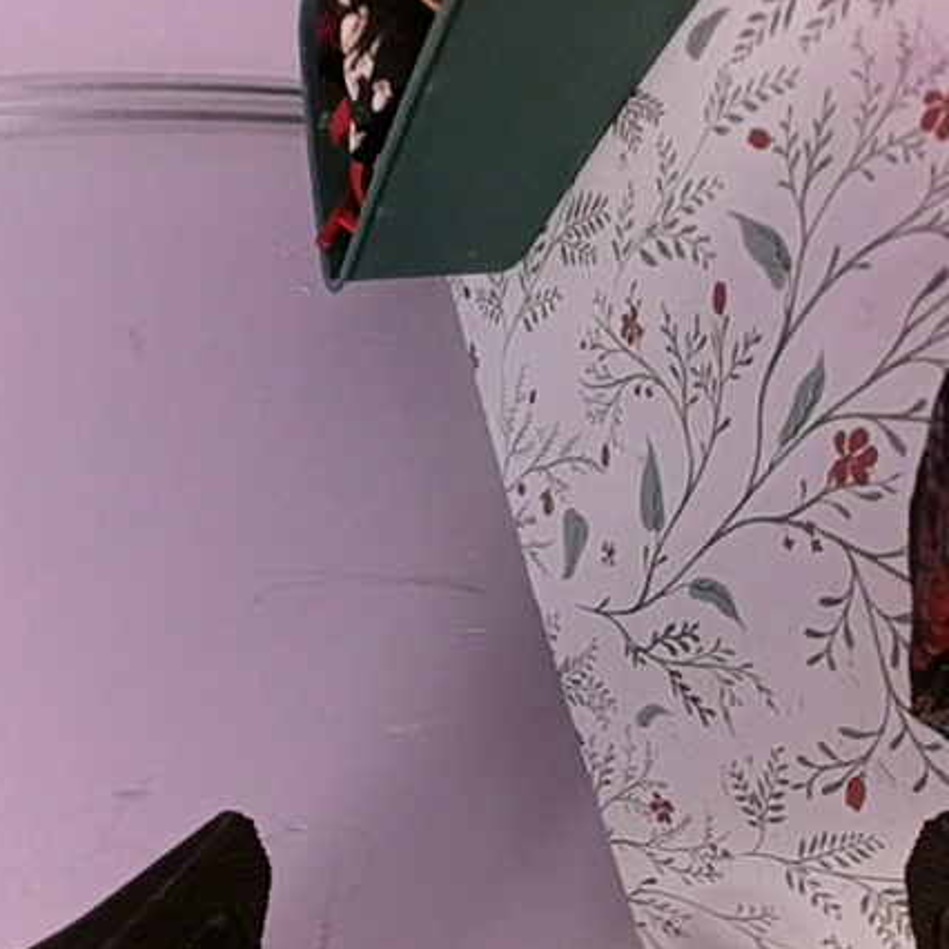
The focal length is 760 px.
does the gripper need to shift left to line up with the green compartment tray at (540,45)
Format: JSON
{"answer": true}
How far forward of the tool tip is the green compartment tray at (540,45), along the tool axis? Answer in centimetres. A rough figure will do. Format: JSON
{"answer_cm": 19}
